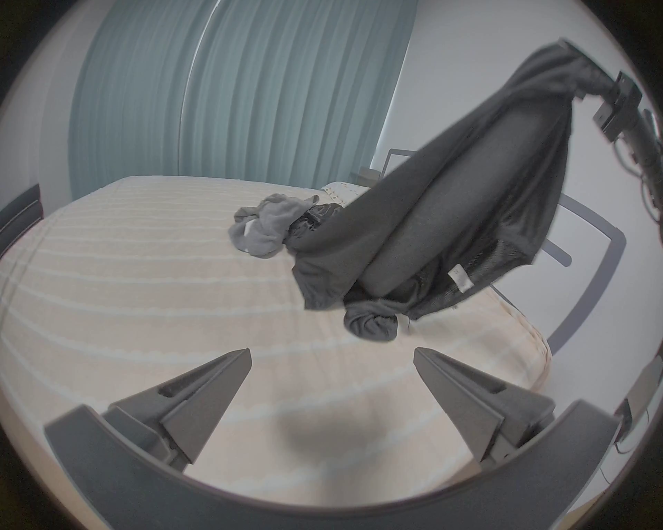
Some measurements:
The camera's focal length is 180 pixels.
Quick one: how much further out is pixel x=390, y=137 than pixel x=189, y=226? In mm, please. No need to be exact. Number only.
834
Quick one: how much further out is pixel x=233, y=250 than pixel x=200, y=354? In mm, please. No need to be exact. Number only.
208
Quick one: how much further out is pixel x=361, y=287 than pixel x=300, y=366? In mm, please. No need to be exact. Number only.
103
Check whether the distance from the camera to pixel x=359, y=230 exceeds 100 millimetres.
Yes
